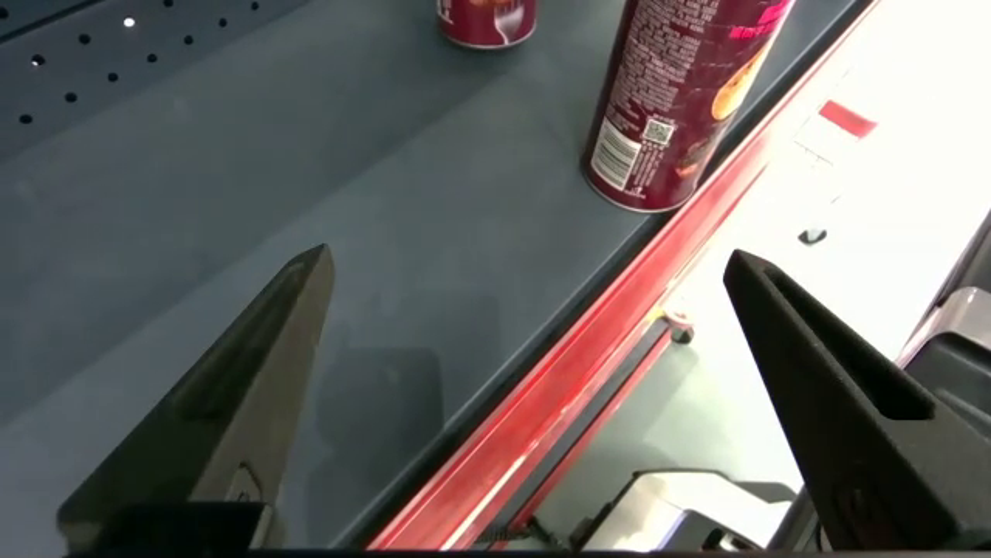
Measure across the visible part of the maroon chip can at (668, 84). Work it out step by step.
True size ≈ 6.0 cm
Endpoints: (612, 56), (731, 116)
Size in pixels = √((731 - 612)² + (116 - 56)²) = 133 px
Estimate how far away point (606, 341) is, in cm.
26.5
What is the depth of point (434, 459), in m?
0.21
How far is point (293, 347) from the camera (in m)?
0.10
